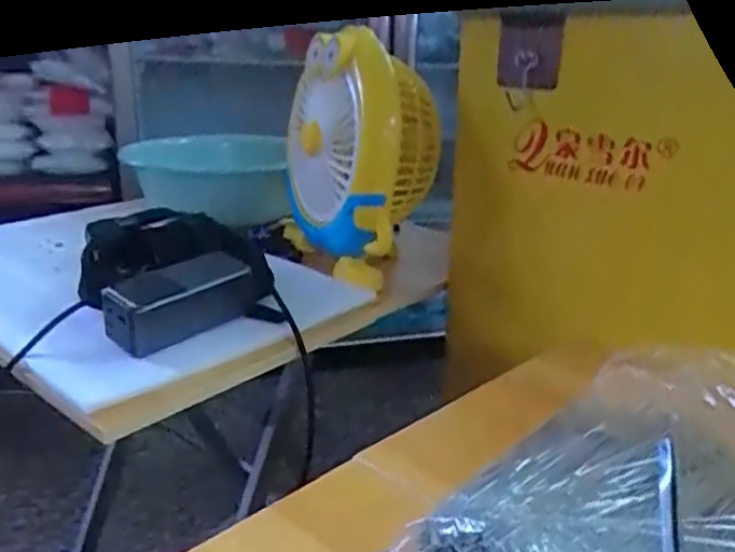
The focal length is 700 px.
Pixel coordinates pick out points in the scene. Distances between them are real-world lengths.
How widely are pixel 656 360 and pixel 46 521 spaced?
110.0 centimetres

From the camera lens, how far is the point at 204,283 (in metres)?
0.62

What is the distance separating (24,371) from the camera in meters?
0.58

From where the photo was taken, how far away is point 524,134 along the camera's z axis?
0.65 meters

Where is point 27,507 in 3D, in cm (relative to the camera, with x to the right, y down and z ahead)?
(-59.0, 40.1, 121.3)

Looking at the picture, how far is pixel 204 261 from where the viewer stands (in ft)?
2.11

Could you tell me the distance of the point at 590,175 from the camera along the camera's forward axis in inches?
24.32

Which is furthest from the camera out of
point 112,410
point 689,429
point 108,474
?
point 108,474

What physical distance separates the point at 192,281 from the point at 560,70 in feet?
1.22

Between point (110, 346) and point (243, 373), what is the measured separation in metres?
0.12

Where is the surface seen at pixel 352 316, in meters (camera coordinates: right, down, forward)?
(-0.014, 0.040, 0.695)

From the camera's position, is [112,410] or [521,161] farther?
[521,161]

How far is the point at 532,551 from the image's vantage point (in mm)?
326

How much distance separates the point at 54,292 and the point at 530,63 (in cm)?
54.5

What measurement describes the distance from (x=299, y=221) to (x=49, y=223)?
339mm

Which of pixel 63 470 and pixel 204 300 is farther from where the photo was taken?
pixel 63 470

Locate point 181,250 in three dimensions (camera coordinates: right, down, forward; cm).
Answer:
(-20.0, -2.7, 75.4)

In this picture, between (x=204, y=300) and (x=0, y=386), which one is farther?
(x=0, y=386)

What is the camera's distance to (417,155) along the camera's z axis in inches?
28.69

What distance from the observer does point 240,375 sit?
596 mm

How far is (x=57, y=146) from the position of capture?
123.0cm

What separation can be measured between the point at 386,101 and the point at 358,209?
0.366 feet

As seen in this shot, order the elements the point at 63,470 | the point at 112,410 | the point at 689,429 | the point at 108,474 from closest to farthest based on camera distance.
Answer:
the point at 689,429, the point at 112,410, the point at 108,474, the point at 63,470
